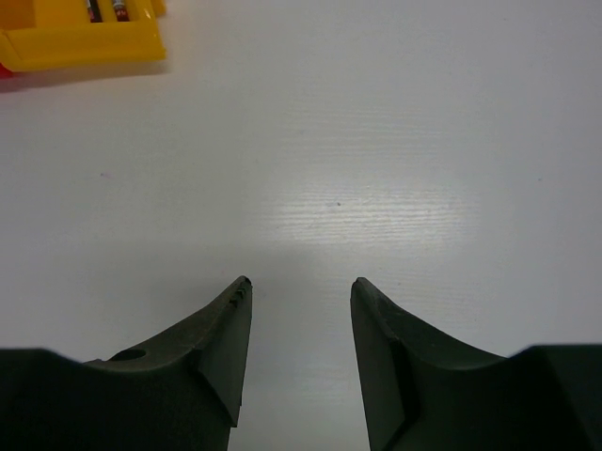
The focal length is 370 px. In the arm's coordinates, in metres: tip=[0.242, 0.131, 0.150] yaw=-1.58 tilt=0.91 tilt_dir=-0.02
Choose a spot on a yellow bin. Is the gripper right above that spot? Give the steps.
Yellow bin: at (44, 33)
Where the gripper would land: (299, 269)
Offset right in the picture ≈ -0.183 m
Offset up in the picture ≈ 0.172 m
Picture right, in the arm's axes = (cos(yaw), sin(yaw)) = (cos(-1.58), sin(-1.58)) = (-0.009, -1.000)
Picture up, in the arm's axes = (-sin(yaw), cos(yaw)) = (1.000, -0.009)
Move = offset right * picture right + offset up * picture up = -0.183 * (-0.009, -1.000) + 0.172 * (1.000, -0.009) = (0.174, 0.181) m
Target = tip + move = (0.242, 0.131) + (0.174, 0.181) = (0.416, 0.312) m
Distance to move = sqrt(0.174^2 + 0.181^2) = 0.251 m
Lined up (within 0.02 m)? 0.251 >= 0.02, so no
